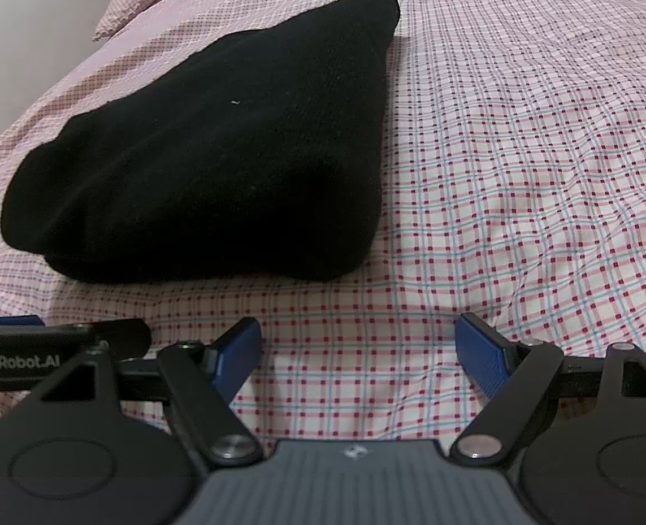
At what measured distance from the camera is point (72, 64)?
1.803 meters

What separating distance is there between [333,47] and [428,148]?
0.210ft

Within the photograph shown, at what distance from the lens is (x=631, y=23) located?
0.221 m

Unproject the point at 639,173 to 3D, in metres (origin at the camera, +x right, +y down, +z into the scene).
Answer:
(0.136, -0.036, 0.141)

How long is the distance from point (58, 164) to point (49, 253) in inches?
2.00

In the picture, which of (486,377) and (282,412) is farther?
(282,412)

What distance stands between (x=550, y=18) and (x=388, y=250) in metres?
0.255

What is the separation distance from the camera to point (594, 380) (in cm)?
7.8

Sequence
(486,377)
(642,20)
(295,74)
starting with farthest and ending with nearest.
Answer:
(642,20), (295,74), (486,377)

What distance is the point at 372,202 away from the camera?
147 mm

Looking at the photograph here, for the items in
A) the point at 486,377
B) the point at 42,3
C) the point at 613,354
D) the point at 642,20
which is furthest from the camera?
the point at 42,3

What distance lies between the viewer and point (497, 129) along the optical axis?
180 mm

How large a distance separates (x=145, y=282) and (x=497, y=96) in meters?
0.202

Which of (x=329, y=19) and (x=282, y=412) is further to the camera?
(x=329, y=19)

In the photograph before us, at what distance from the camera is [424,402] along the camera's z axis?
131 mm

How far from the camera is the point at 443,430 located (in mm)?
122

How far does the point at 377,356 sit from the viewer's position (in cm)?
14.3

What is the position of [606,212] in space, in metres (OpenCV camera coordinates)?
(0.111, -0.018, 0.138)

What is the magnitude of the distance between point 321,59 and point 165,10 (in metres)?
0.946

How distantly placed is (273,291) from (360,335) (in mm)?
39

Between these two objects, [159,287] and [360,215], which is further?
[159,287]

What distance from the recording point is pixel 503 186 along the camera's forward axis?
0.160 meters

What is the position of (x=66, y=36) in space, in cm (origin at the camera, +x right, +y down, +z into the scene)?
(-143.6, -117.8, 172.9)
